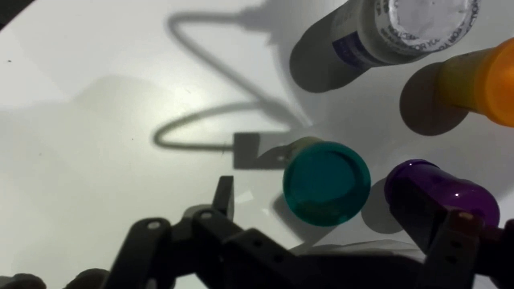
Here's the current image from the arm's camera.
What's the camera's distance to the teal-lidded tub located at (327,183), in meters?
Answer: The teal-lidded tub located at (327,183) sits about 0.176 m away.
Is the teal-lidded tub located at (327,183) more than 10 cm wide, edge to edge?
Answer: No.
